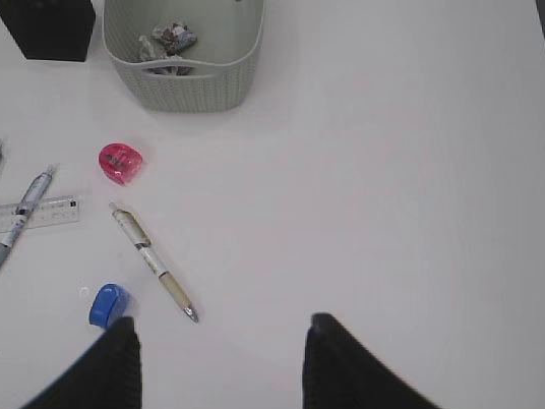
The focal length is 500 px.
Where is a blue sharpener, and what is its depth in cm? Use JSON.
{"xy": [111, 302], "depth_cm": 43.4}
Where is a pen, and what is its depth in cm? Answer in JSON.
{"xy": [38, 187], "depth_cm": 50.8}
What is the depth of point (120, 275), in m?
0.48
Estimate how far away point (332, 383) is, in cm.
9.5
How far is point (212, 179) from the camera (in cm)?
51.2
